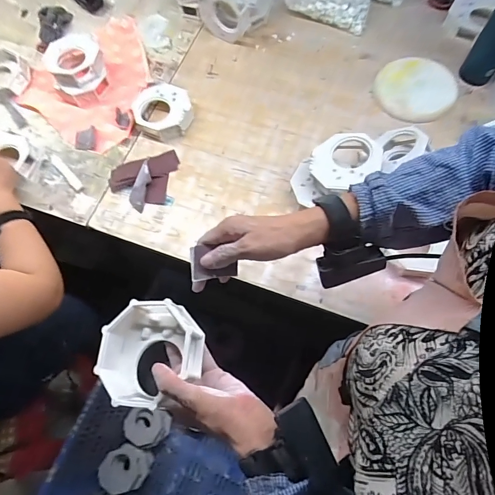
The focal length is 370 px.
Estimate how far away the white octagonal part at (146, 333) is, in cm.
41.9
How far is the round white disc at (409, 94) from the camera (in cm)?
79.4
